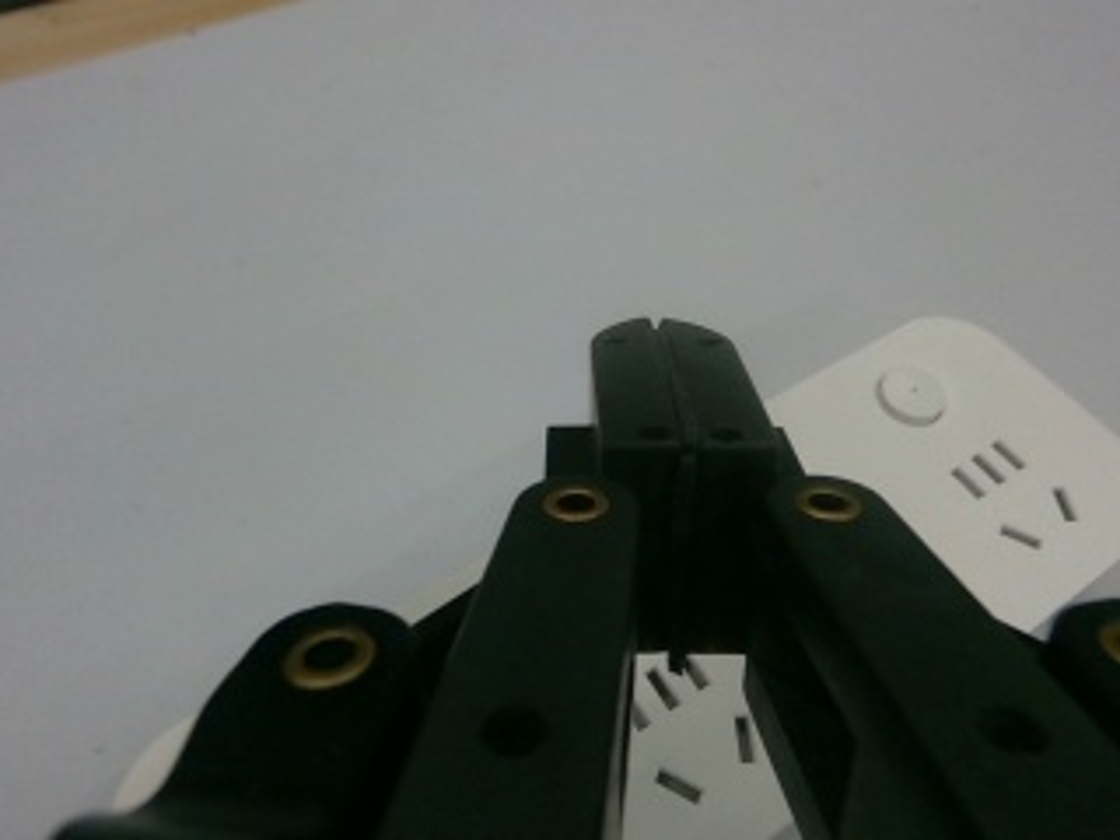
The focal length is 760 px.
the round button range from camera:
7 inches
